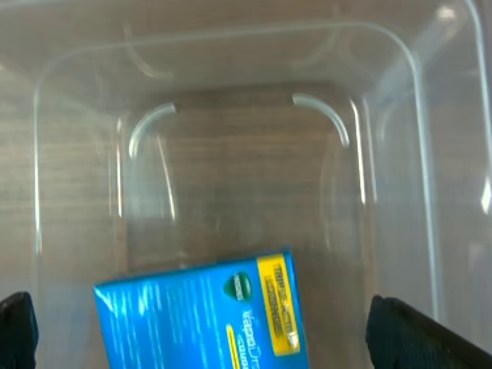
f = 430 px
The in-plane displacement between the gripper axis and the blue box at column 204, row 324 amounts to 0 centimetres to the left and 5 centimetres down.
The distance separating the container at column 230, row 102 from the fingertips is 12 centimetres.
